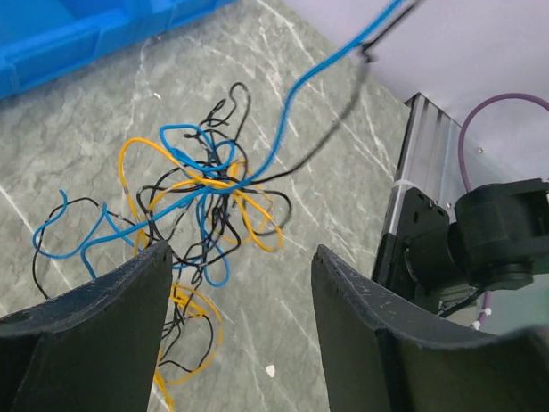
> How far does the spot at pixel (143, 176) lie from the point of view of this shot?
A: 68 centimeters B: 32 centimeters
B
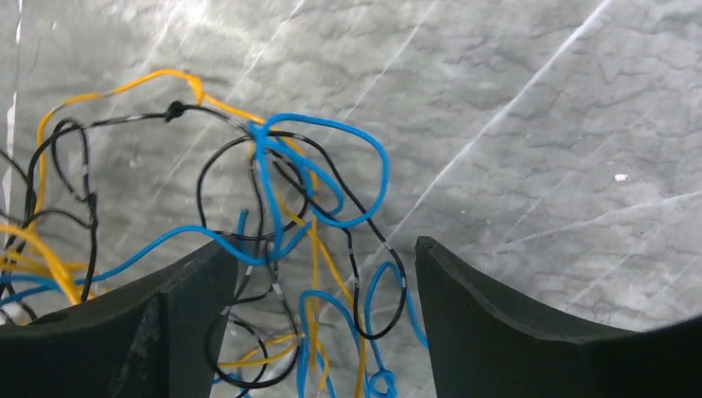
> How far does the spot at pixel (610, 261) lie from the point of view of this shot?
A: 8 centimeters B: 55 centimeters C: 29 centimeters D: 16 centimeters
D
